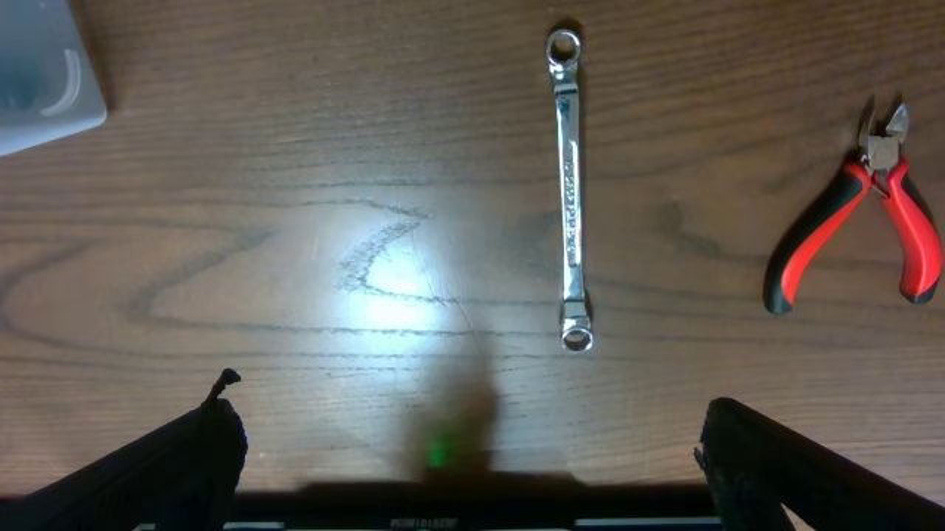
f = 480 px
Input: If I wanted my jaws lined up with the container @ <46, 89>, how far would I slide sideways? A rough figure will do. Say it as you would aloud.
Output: twenty centimetres to the left
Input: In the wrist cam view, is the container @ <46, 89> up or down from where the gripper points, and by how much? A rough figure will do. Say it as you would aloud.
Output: five centimetres up
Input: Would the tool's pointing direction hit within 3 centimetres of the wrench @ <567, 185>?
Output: no
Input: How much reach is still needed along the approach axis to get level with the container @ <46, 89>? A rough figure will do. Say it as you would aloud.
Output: seventeen centimetres
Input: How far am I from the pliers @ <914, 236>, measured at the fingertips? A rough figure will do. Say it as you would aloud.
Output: twenty-six centimetres
